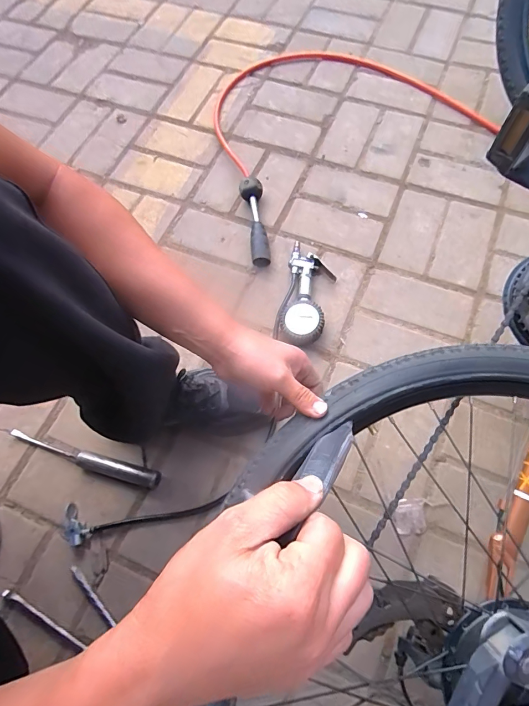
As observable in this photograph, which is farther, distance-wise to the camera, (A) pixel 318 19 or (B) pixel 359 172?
(A) pixel 318 19

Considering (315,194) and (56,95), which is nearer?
(315,194)

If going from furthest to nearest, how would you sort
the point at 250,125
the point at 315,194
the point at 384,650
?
the point at 250,125, the point at 315,194, the point at 384,650

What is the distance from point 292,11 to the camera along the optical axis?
3.118ft

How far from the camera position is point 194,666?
0.17m

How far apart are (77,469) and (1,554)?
0.476 feet

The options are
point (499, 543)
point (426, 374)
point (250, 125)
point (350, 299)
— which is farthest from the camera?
point (250, 125)

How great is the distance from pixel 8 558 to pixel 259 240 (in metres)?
0.63

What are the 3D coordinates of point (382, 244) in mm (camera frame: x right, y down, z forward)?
(229, -210, 689)

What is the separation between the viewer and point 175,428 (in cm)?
61.8

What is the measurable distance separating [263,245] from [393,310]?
265 millimetres

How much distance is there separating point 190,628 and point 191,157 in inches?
33.79

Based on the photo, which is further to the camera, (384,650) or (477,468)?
(477,468)

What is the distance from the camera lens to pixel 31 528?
603 mm

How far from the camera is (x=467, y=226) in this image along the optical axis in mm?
682

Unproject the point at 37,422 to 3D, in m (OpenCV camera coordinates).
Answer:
(-0.358, 0.109, 0.650)

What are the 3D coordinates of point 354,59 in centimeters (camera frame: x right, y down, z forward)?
(22.1, -70.9, 86.4)

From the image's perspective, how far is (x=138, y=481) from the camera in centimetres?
58.1

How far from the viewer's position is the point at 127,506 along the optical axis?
23.27 inches

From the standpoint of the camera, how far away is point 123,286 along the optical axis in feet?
1.20

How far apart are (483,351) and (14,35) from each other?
4.565 feet

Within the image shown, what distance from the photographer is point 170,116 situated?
2.861 ft

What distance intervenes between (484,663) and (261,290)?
57.7 centimetres
